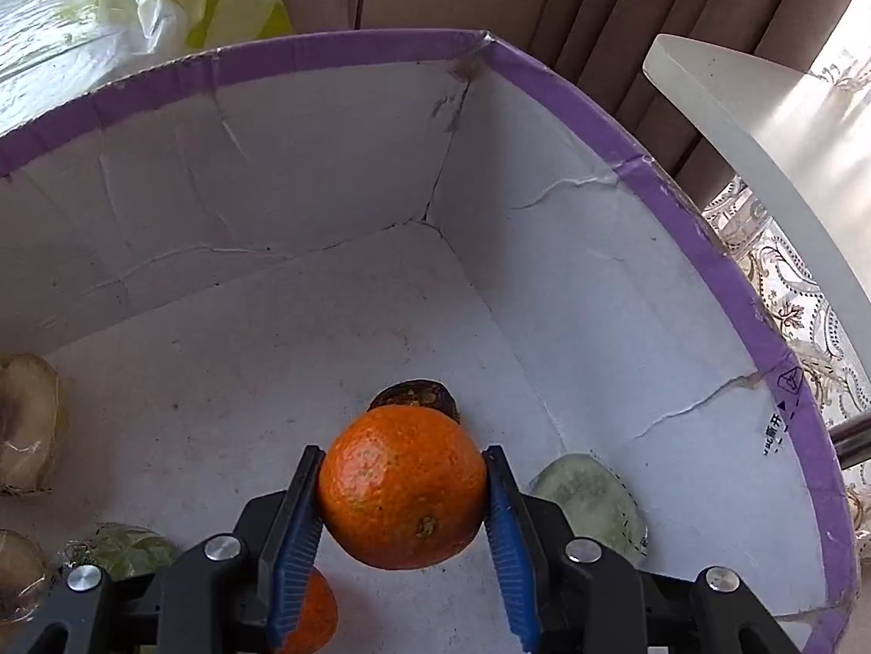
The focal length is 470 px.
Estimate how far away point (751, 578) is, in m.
0.12
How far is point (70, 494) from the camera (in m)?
0.16
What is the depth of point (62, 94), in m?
0.12
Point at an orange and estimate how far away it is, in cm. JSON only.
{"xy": [402, 478], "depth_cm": 9.7}
